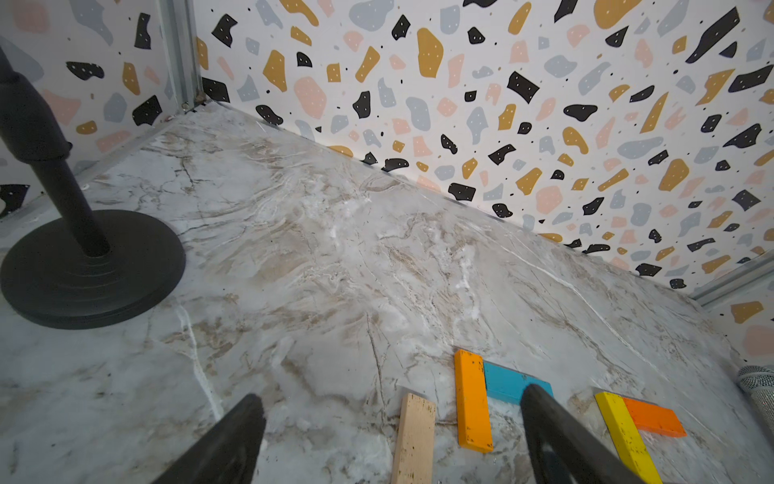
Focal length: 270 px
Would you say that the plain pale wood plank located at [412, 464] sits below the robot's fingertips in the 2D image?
Yes.

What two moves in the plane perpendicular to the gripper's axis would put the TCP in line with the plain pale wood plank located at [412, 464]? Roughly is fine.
26 mm to the right, 168 mm down.

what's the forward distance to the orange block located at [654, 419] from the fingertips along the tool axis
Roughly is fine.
153 mm.

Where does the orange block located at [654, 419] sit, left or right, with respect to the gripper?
Right.

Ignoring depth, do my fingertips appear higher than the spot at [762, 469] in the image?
Yes.

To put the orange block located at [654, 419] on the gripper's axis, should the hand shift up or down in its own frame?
Down.

